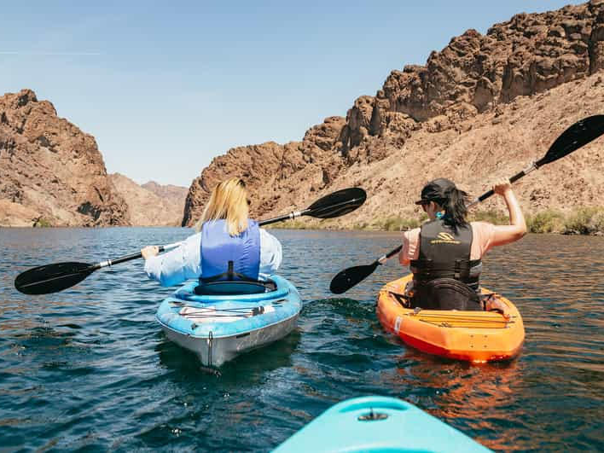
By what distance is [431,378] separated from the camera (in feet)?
15.6

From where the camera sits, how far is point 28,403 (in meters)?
4.36

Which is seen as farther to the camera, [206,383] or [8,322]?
[8,322]

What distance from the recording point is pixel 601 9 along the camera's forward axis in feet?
217

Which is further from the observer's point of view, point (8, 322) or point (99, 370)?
point (8, 322)

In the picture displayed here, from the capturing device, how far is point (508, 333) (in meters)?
5.07

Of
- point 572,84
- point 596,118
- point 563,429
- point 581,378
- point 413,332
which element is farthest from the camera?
point 572,84

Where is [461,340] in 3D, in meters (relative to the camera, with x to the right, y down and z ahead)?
(1.76, 1.27, 5.04)

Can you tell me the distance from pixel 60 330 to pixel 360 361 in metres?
4.87

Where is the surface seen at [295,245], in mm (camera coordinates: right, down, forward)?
(-423, 1283, 31438)

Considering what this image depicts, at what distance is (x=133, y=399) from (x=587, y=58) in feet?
254

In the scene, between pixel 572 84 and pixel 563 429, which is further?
pixel 572 84

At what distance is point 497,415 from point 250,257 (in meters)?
3.12

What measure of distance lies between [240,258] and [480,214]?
45750mm

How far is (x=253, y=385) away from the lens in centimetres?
469

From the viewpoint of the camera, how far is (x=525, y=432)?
3.50 meters

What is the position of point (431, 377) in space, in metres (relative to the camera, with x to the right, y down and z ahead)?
(1.35, 1.58, 4.77)

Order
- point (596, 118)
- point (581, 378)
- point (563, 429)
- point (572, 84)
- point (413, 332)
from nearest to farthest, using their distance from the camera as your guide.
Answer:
point (563, 429) < point (581, 378) < point (413, 332) < point (596, 118) < point (572, 84)

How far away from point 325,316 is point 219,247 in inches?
128

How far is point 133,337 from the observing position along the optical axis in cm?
687

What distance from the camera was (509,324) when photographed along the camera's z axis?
5.28 m

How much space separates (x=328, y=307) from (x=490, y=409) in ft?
16.7

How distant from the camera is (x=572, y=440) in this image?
3348 mm
